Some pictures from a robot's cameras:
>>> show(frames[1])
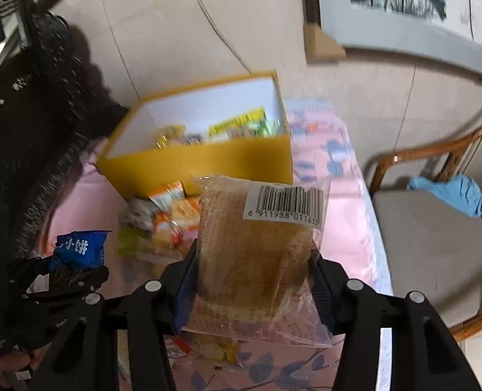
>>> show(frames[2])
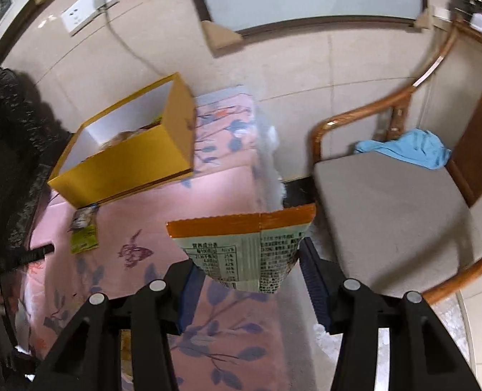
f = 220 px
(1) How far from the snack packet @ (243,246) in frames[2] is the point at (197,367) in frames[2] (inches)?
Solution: 9.1
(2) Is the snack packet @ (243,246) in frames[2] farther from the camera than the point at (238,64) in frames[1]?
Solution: No
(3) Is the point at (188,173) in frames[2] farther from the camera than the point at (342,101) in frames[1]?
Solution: No
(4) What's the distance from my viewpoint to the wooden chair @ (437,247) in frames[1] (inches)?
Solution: 16.7
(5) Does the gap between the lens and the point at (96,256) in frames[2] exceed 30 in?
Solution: No
